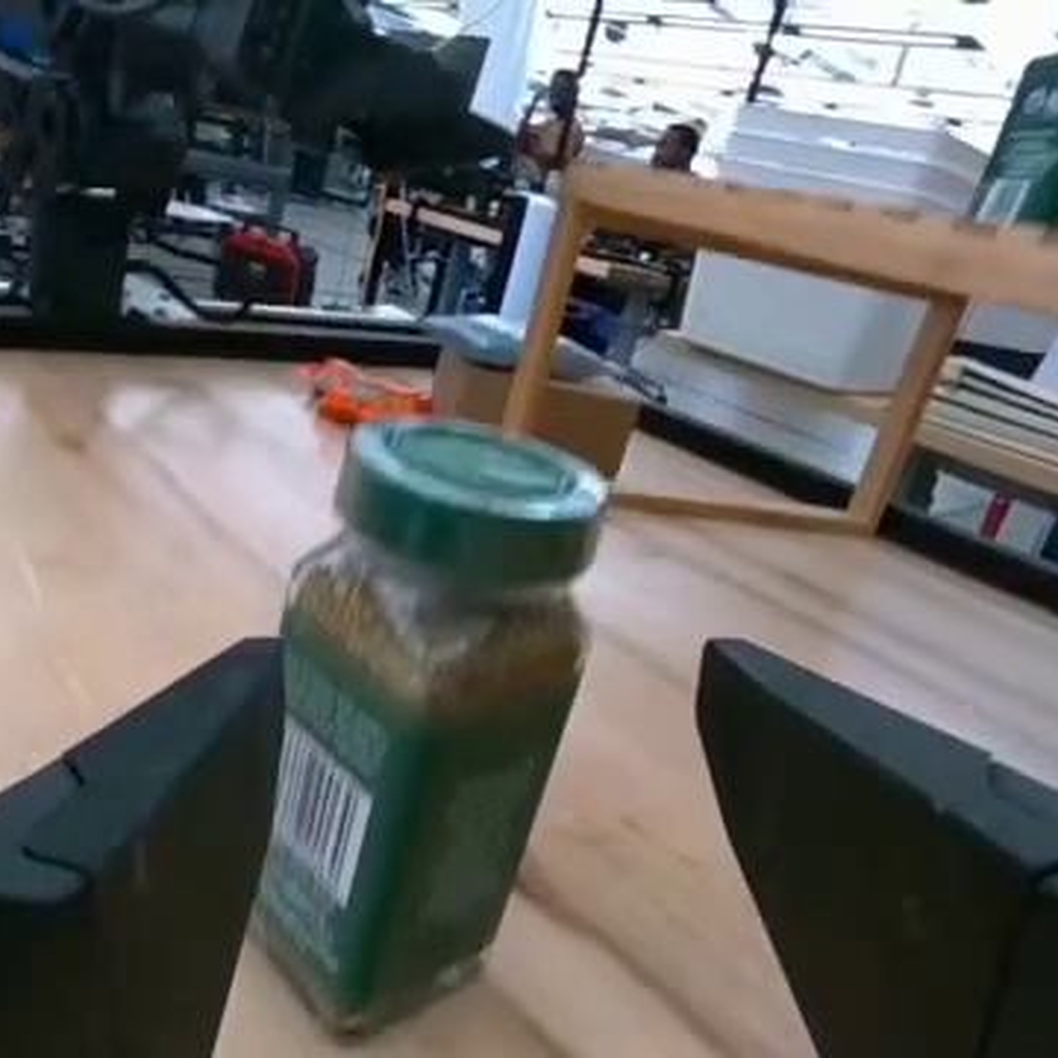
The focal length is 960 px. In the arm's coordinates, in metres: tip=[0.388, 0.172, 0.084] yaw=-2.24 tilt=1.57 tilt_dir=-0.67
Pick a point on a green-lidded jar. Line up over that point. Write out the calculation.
Green-lidded jar: pixel (430, 615)
Going straight down, the gripper lands: below the image
Error right in the image ~ -0.004 m
Error up in the image ~ 0.038 m
Image right, in the arm's axes = (cos(yaw), sin(yaw)) = (cos(-2.24), sin(-2.24)) = (-0.620, -0.784)
Image up, in the arm's axes = (-sin(yaw), cos(yaw)) = (0.784, -0.620)
Move = error right * image right + error up * image up = -0.004 * (-0.620, -0.784) + 0.038 * (0.784, -0.620) = (0.032, -0.020) m
Target = tip + move = (0.388, 0.172) + (0.032, -0.020) = (0.420, 0.152) m
Distance to move = sqrt(0.032**2 + (-0.020)**2) = 0.038 m
Lined up before moving (within 0.02 m)? 0.038 >= 0.02, so no
